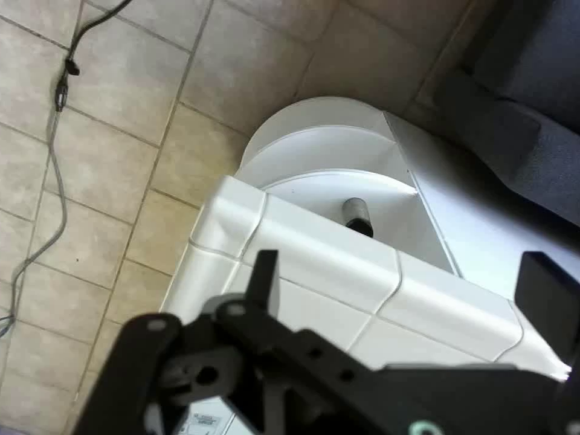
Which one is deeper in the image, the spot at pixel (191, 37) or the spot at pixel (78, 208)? The farther one is the spot at pixel (78, 208).
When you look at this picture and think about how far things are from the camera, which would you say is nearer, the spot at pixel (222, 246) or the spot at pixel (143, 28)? The spot at pixel (222, 246) is closest.
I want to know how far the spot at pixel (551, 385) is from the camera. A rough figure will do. About 9 cm.
